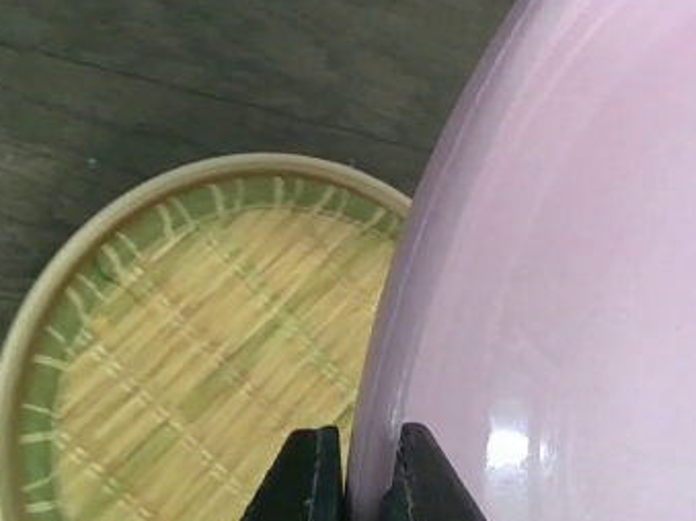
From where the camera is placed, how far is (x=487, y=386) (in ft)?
0.35

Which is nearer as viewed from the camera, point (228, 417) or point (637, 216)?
point (637, 216)

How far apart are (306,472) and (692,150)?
0.242 feet

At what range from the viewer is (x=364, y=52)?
376 millimetres

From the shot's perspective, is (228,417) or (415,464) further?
(228,417)

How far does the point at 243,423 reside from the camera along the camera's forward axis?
297 mm

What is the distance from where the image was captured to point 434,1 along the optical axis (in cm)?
39.7

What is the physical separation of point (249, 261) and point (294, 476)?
231 mm

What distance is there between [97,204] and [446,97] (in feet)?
0.57

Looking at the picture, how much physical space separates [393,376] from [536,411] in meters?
0.04

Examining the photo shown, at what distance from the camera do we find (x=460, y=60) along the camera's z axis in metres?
0.40

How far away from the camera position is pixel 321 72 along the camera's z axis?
0.37m

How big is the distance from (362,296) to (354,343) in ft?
0.06

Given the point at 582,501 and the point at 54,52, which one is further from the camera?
the point at 54,52

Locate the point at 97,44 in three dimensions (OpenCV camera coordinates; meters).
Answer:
(-0.105, -0.090, 0.329)

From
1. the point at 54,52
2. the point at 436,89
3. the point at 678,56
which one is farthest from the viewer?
the point at 436,89

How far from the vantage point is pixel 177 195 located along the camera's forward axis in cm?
29.1

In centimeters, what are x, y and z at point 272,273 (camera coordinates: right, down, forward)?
(-2.9, 0.5, 30.9)

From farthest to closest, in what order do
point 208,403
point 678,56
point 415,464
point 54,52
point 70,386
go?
point 54,52 > point 208,403 > point 70,386 > point 678,56 > point 415,464

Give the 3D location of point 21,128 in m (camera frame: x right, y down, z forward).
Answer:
(-0.128, -0.052, 0.312)

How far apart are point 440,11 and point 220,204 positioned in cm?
17.2

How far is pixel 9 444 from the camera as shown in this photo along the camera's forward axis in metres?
0.25

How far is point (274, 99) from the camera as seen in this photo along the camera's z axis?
35.5cm
